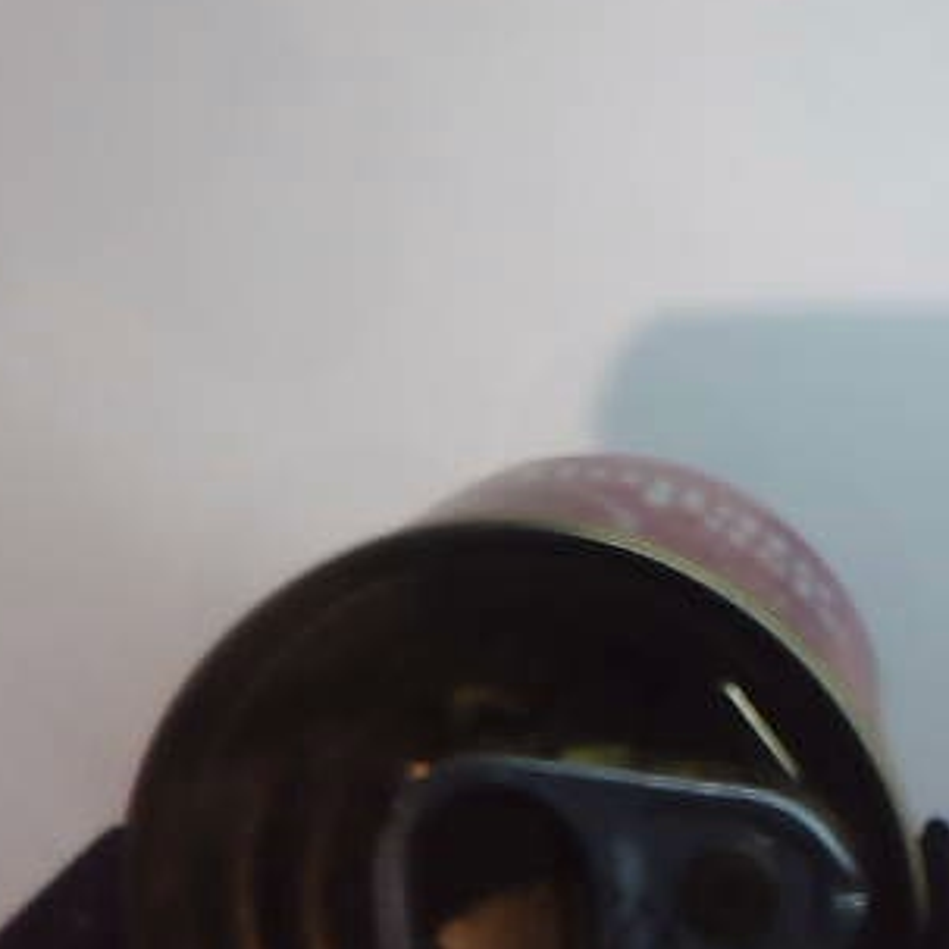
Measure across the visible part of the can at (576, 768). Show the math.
True size ≈ 5.0 cm
Opposite edges: (142, 768), (884, 768)
Size in the image = 884 − 142 = 742 px
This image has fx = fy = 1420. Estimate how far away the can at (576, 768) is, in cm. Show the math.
Depth = focal length × true size / size in the image = 1420 × 5.0 / 742 = 9.6 cm
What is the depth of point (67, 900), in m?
0.085
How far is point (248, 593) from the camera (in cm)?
24.3
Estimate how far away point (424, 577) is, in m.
0.096
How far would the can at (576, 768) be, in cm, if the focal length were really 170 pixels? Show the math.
Depth = focal length × true size / size in the image = 170 × 5.0 / 742 = 1.1 cm
